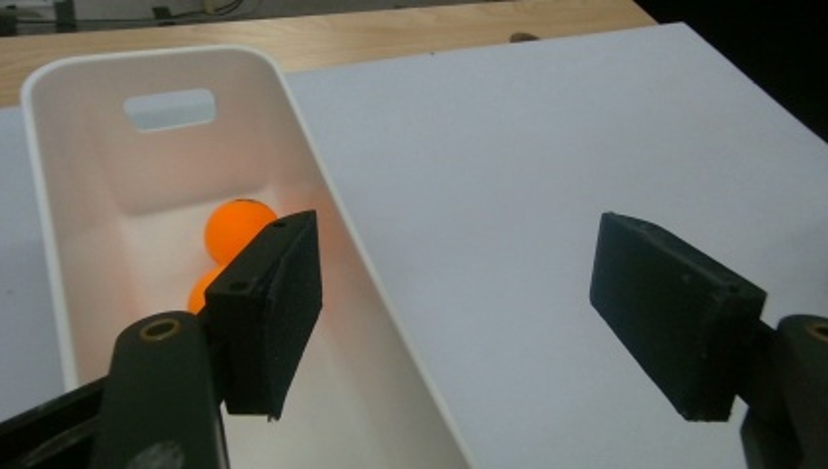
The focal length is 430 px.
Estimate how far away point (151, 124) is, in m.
0.285
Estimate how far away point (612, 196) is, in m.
0.349
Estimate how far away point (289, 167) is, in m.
0.224
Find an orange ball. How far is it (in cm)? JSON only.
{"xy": [239, 219], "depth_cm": 20.8}
